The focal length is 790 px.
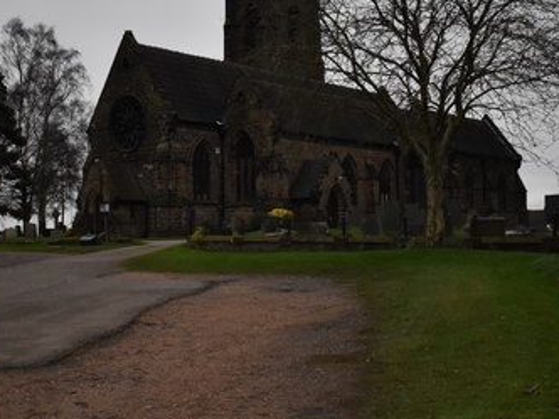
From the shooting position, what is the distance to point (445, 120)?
1151 inches

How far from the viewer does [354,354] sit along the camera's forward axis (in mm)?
11476

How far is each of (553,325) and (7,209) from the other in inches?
1917

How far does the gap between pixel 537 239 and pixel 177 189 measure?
2428cm

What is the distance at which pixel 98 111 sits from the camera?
4893 cm

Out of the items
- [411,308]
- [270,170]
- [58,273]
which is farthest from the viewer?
[270,170]

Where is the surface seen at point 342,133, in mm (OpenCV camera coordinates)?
(4006, -4806, 50066)

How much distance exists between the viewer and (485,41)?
25.2m

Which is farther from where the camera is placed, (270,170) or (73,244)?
(270,170)

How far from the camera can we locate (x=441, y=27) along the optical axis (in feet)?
85.0

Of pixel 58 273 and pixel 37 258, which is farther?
pixel 37 258

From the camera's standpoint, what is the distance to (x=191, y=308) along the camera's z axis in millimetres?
15719

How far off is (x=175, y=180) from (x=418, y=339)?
1340 inches

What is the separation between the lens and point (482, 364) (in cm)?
1005

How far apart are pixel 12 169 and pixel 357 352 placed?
42.8m

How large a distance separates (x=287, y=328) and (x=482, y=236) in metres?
14.6

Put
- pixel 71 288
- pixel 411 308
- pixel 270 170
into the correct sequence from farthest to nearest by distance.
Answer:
1. pixel 270 170
2. pixel 71 288
3. pixel 411 308

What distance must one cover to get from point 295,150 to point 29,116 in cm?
2010

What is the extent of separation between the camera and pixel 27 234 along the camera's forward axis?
4395 cm

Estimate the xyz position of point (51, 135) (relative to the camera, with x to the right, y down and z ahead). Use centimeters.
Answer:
(-1631, -530, 5629)

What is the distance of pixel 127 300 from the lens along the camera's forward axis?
55.3 ft

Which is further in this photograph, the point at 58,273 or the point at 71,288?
the point at 58,273

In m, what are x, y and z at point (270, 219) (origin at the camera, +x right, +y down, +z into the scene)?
(-0.39, 0.43, 33.34)
